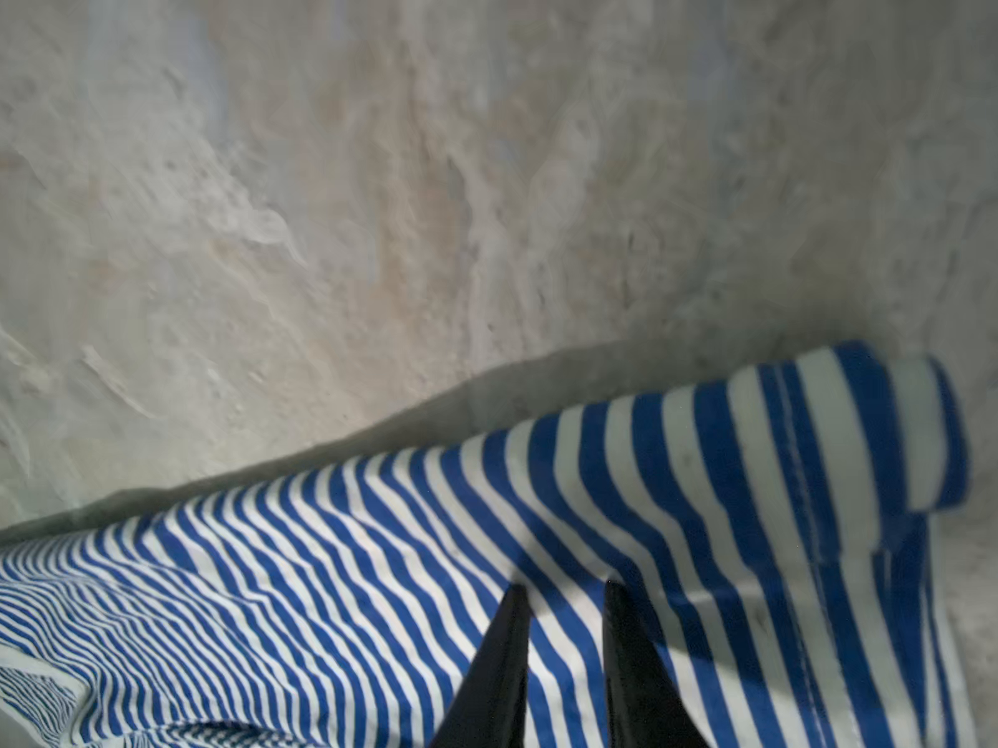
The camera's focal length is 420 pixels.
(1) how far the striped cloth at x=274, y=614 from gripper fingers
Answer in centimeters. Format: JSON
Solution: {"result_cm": 9.9}
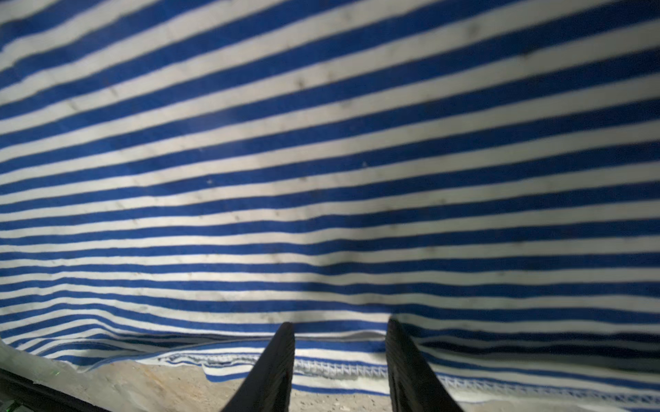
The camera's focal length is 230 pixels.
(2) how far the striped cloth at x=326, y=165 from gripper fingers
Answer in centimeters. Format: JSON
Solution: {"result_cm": 6.5}
